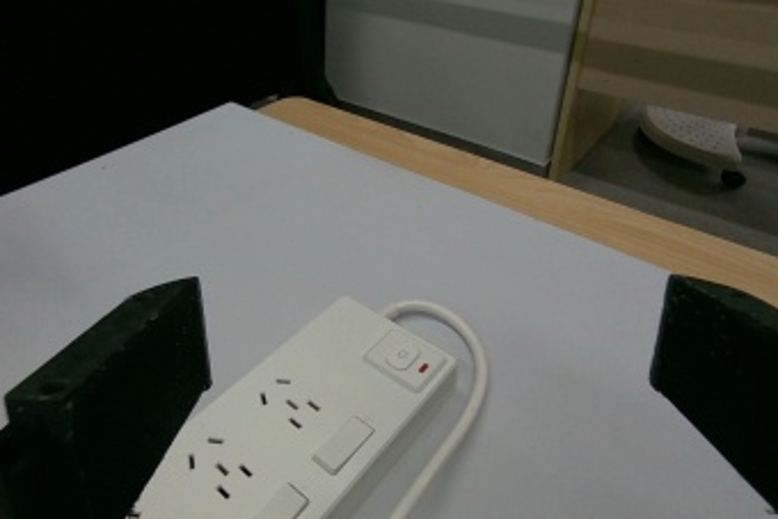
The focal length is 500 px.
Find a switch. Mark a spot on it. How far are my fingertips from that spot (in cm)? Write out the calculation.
Where the fingertips would meet: at (425, 291), depth ≈ 11.2 cm
Switch: at (342, 446), depth ≈ 23.1 cm
Forward = object depth - fingertip depth = 23.1 - 11.2 = 11.9 cm
Right of the fingertips ≈ -2.9 cm
Down from the fingertips ≈ 7.9 cm
Distance = √(forward² + right² + down²) = √(11.9² + (-2.9)² + 7.9²) = 14.6 cm
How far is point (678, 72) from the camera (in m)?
1.199
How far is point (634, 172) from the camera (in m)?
1.592
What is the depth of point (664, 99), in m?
1.248
